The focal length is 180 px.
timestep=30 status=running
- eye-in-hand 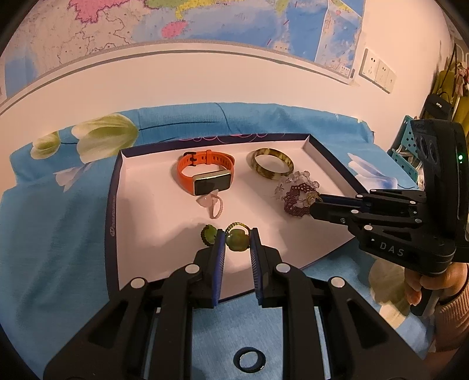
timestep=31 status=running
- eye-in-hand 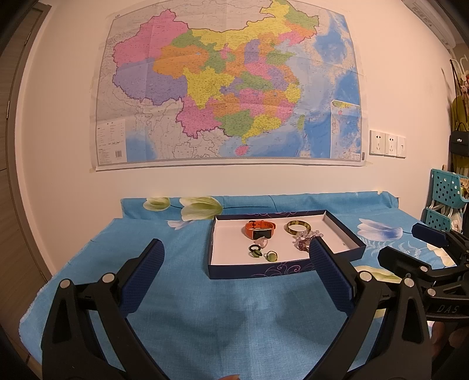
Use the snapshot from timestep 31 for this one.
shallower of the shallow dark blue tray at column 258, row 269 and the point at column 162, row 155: The shallow dark blue tray at column 258, row 269.
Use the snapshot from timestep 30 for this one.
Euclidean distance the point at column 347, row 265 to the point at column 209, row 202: 165 millimetres.
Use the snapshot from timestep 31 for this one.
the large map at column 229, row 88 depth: 441 millimetres.
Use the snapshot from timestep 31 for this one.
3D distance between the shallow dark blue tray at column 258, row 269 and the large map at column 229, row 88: 445 millimetres.
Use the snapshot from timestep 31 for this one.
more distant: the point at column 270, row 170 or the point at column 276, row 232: The point at column 270, row 170.
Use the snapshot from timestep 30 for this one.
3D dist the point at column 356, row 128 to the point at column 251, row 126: 368 millimetres.
